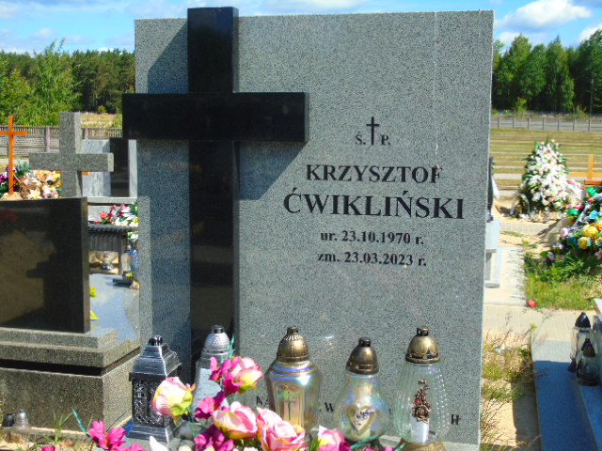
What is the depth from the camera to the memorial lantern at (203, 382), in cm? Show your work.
Opposite edges: (221, 325), (195, 407)
Actual size parallel to the image plane ≈ 22.2 cm
Size in the image = √((221 − 195)² + (407 − 325)²) = 86 px
Focal length ≈ 800 px
Distance = focal length × actual size ÷ size in the image = 800 × 22.2 ÷ 86 = 206.5 cm
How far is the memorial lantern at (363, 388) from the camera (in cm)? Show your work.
Opposite edges: (361, 337), (361, 450)
Actual size parallel to the image plane ≈ 28.2 cm
Size in the image = 450 − 337 = 113 px
Distance = focal length × actual size ÷ size in the image = 800 × 28.2 ÷ 113 = 199.6 cm
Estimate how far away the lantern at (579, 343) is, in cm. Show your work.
Opposite edges: (585, 311), (573, 372)
Actual size parallel to the image plane ≈ 29.0 cm
Size in the image = √((585 − 573)² + (372 − 311)²) = 62 px
Distance = focal length × actual size ÷ size in the image = 800 × 29.0 ÷ 62 = 374.2 cm
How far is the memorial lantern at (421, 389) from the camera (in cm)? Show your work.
Opposite edges: (422, 326), (421, 450)
Actual size parallel to the image plane ≈ 30.5 cm
Size in the image = √((422 − 421)² + (450 − 326)²) = 124 px
Distance = focal length × actual size ÷ size in the image = 800 × 30.5 ÷ 124 = 196.8 cm
